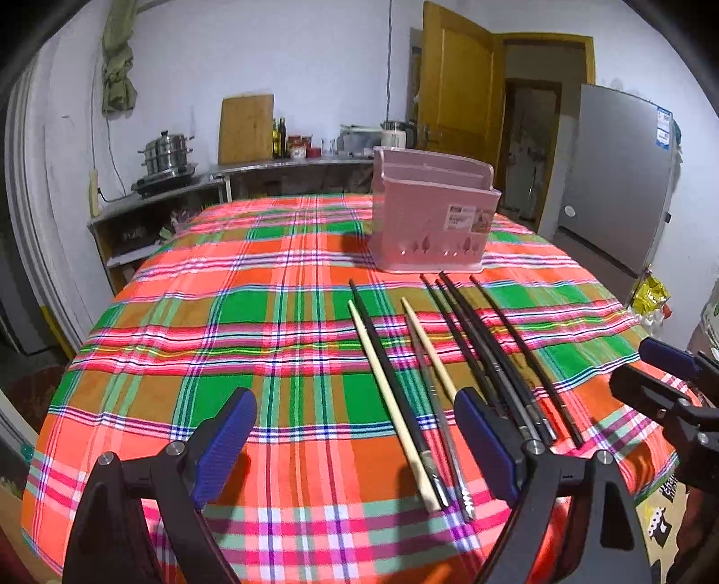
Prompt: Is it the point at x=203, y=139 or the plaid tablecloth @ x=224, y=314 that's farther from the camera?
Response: point at x=203, y=139

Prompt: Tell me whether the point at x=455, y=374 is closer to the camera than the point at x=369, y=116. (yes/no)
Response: Yes.

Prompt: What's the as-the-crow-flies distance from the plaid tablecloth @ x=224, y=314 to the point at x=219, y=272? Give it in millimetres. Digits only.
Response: 87

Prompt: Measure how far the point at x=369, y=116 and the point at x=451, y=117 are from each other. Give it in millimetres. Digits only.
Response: 563

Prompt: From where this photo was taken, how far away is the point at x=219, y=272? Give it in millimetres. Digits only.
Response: 301

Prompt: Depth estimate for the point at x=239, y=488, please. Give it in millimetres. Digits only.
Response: 123

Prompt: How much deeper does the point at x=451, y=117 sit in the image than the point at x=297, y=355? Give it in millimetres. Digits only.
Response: 1208

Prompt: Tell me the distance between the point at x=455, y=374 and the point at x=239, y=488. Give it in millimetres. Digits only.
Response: 171

